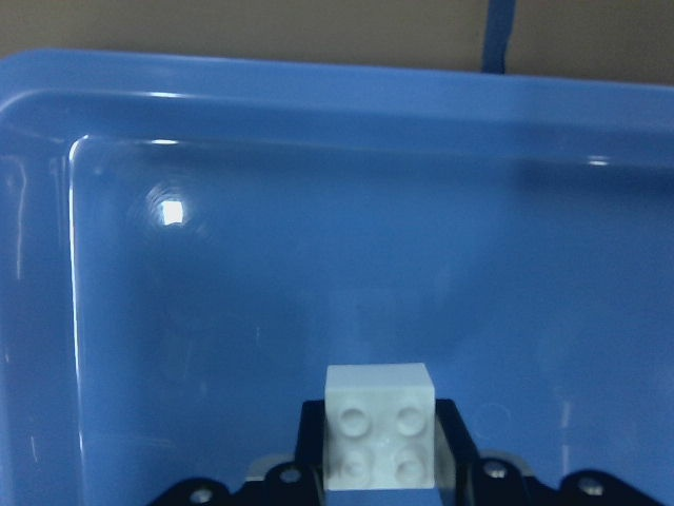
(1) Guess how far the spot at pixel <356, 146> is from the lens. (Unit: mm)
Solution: ~182 millimeters.
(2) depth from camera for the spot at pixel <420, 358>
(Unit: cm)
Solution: ~20.3 centimeters.
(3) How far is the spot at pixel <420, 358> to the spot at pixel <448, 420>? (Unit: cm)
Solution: ~6.1 centimeters.
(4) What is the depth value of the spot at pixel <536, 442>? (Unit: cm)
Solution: ~21.0 centimeters.
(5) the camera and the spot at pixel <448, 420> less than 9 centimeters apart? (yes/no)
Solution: No.
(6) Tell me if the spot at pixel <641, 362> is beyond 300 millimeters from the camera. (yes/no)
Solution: No.
